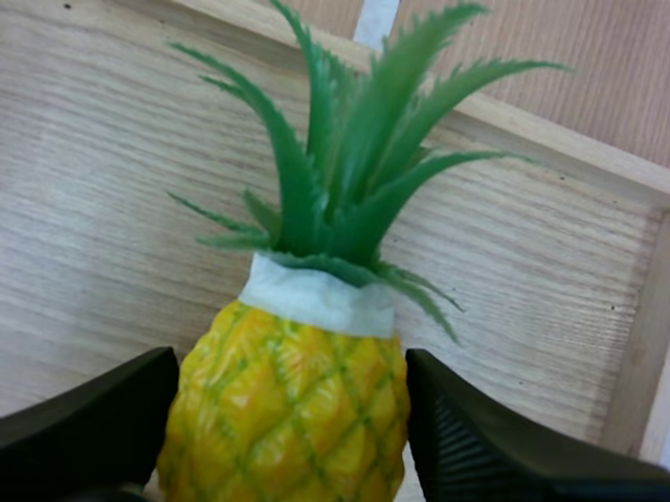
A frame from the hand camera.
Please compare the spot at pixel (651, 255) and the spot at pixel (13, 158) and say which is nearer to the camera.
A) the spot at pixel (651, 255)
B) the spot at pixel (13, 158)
B) the spot at pixel (13, 158)
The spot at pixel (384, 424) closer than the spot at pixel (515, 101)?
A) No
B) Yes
B) Yes
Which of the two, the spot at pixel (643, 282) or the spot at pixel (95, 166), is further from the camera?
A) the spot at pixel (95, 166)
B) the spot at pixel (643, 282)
B) the spot at pixel (643, 282)
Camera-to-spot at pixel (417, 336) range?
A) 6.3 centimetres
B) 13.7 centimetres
B) 13.7 centimetres
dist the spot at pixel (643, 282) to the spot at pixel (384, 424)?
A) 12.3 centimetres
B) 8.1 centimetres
A) 12.3 centimetres
